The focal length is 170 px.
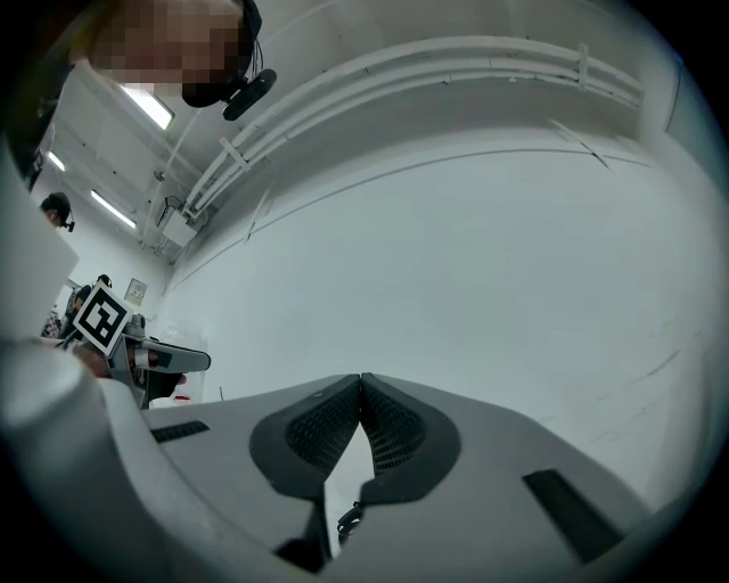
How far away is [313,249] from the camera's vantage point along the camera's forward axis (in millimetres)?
829

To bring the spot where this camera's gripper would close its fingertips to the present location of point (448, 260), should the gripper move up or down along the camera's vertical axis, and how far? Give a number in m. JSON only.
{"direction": "up", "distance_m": 0.149}

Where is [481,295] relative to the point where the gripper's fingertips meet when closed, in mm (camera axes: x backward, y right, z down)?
(-325, 344, -36)

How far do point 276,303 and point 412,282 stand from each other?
0.62 meters

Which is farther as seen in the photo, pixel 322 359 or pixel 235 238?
pixel 235 238

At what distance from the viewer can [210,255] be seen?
174.9 cm

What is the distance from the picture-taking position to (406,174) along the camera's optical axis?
81.3 cm

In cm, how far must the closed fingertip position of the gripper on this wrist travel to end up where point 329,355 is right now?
47.6

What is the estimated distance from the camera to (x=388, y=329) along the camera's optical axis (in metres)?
0.50

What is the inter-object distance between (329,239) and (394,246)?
0.34m

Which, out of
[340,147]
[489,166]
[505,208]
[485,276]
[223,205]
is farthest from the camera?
[223,205]

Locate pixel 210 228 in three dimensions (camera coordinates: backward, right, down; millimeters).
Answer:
(-2539, -2894, -1169)

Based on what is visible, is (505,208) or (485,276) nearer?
(485,276)

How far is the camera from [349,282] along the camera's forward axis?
64.4 centimetres

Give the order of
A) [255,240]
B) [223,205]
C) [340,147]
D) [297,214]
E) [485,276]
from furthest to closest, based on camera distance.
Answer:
[223,205]
[340,147]
[255,240]
[297,214]
[485,276]

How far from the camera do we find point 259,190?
1.93m

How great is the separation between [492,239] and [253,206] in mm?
2268

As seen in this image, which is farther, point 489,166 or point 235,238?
point 235,238

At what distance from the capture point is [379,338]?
50.2cm

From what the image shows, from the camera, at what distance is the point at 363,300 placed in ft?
1.91

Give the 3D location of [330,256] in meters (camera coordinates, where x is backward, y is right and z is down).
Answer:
(-0.751, -0.140, -0.147)

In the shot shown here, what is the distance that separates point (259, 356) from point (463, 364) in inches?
30.57

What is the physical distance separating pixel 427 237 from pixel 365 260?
25.0 cm

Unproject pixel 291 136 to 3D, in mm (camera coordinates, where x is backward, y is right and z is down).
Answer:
(-1115, -608, -1312)

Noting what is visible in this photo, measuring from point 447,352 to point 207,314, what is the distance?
1.63m

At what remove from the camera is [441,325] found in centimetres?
44.7

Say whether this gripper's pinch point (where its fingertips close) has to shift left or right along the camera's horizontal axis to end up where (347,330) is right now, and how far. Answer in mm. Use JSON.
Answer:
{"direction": "left", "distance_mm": 40}
